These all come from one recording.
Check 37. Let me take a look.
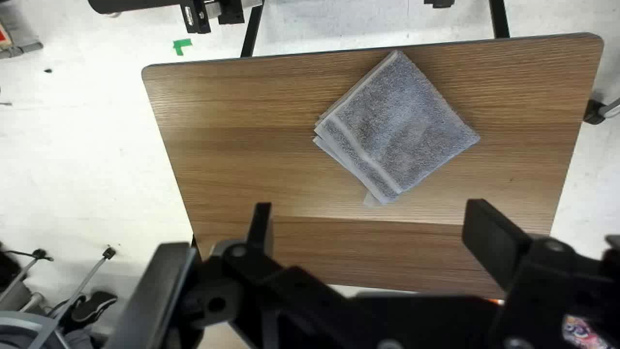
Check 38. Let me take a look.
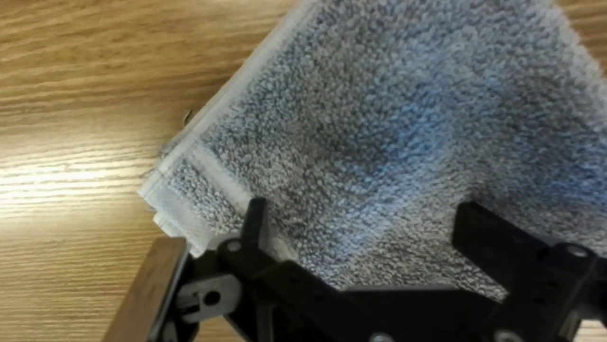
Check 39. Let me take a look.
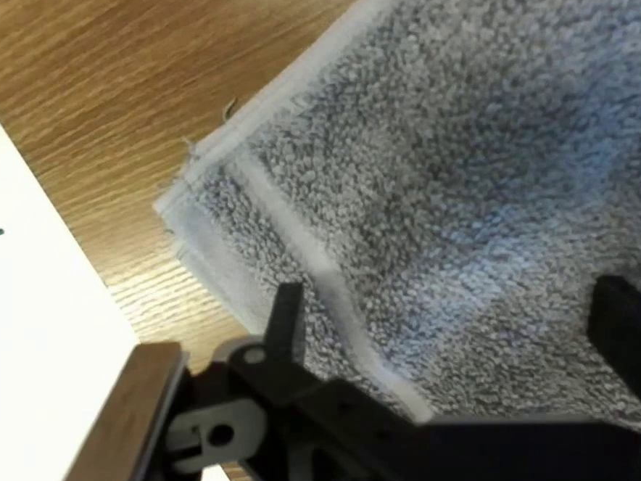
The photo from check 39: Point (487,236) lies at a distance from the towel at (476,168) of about 2.2 cm.
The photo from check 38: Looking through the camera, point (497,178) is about 14.9 cm away.
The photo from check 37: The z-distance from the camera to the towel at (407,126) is 49.1 cm.
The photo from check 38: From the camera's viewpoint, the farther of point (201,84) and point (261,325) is point (201,84).
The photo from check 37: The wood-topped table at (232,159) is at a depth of 62.1 cm.
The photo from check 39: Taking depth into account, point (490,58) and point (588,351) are 9.8 cm apart.
